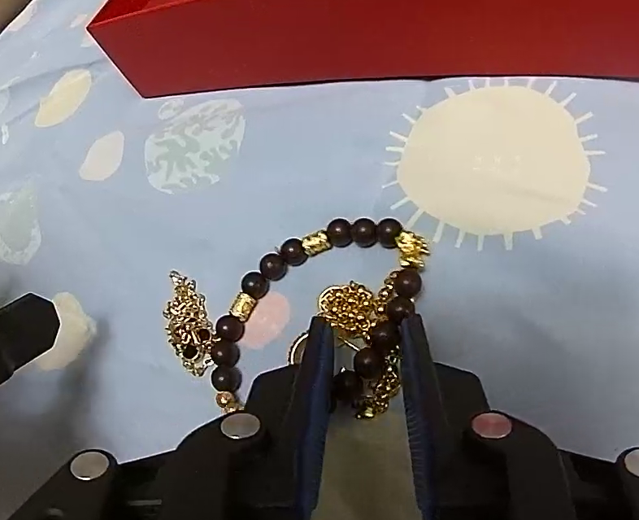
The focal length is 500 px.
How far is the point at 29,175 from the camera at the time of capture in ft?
0.796

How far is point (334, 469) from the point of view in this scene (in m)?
0.122

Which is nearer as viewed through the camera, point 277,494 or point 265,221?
point 277,494

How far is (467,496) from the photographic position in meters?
0.067

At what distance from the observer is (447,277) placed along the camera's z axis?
0.135 metres

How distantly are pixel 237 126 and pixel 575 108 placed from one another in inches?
4.98

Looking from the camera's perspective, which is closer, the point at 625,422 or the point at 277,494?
the point at 277,494

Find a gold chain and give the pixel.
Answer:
[189,317]

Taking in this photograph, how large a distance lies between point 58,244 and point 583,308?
0.206 meters

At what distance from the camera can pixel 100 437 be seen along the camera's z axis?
152 mm

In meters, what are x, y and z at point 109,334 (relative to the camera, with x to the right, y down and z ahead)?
(-0.076, 0.028, 0.170)

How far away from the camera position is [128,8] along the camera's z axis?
211mm

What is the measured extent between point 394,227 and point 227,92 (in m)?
0.108

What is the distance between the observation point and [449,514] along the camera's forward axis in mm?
66

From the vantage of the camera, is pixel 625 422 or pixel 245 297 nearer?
pixel 625 422

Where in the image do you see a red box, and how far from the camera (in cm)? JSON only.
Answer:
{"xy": [406, 21], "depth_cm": 14.7}

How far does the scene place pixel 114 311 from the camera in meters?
0.174

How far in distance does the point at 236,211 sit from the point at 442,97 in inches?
3.25

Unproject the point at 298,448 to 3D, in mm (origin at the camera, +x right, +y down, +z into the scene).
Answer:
(-4, 31, 79)
